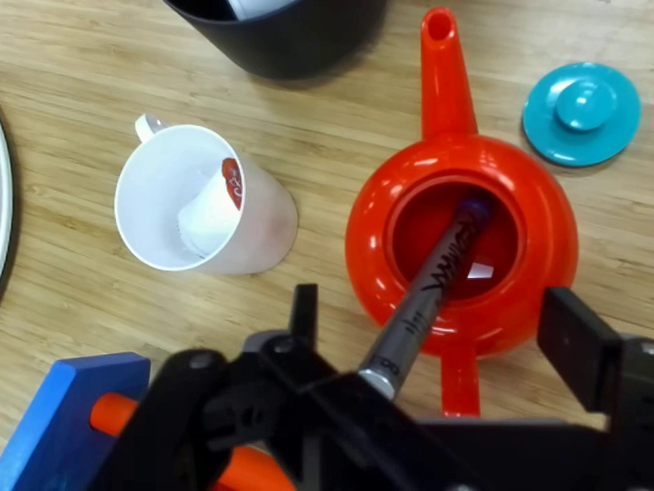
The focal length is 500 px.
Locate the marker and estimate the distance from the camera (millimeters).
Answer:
(422, 301), 179 millimeters

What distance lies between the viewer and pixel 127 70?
36.8 cm

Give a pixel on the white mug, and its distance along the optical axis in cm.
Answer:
(262, 229), 26.2 cm

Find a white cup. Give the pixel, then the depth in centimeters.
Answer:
(208, 218), 27.4 centimeters

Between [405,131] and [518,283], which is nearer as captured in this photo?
[518,283]

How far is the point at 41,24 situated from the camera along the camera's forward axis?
1.305 feet

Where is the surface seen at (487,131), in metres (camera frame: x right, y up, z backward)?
(0.093, 0.066, -0.286)

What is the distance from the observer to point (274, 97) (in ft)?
1.083

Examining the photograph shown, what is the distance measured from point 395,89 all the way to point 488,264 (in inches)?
5.17

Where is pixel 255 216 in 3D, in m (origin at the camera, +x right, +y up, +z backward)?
(-0.036, 0.014, -0.249)

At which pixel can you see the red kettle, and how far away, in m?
(549, 224), 0.196 m

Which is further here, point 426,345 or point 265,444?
point 426,345

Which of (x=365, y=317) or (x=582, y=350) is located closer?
(x=582, y=350)

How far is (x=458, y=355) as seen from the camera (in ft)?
0.651

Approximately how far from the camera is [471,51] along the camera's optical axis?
0.295 m

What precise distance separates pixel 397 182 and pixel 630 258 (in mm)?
138

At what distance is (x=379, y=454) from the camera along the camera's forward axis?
78 mm

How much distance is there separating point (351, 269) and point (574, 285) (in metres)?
0.125

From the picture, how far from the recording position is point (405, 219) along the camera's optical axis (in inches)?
8.74

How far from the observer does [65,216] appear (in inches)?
14.53

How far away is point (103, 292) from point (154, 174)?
127 millimetres
